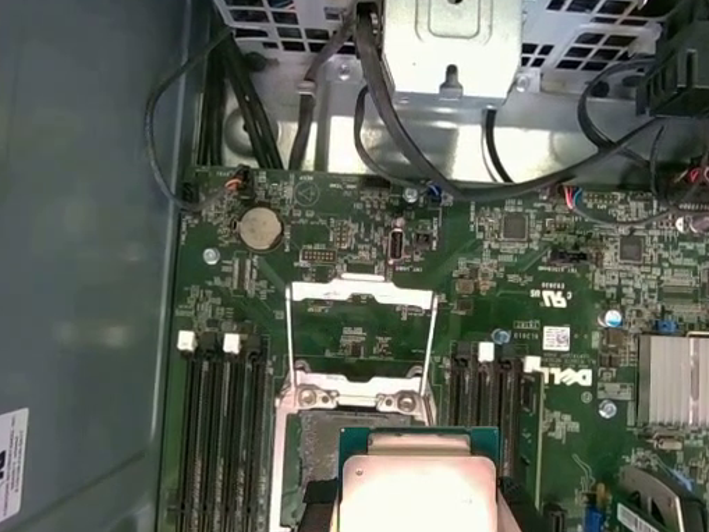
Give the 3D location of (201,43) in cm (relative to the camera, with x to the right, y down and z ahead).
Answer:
(-7.6, -11.0, 27.9)

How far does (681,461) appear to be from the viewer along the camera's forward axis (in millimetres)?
254

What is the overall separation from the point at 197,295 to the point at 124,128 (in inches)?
3.37

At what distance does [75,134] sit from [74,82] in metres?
0.016

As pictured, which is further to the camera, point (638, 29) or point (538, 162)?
point (538, 162)

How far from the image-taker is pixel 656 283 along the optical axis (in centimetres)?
26.2

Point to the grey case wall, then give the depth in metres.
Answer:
(68, 216), 0.181 metres

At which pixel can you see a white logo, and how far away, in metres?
[580, 376], 0.259 metres

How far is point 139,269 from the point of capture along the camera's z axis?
23.7 cm

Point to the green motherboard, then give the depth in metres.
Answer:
(528,263), 0.265 metres

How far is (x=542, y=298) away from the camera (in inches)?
10.35

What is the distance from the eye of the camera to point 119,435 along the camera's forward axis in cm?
22.4

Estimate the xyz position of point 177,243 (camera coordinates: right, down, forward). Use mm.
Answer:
(-85, -11, 272)

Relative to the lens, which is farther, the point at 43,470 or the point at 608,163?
the point at 608,163

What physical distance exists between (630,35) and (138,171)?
221 mm

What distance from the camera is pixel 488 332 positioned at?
0.860ft

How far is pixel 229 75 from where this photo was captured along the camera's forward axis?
0.942 ft

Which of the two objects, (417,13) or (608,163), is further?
(608,163)

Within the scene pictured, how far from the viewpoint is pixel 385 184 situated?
270 mm

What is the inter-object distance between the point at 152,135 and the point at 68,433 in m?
0.122
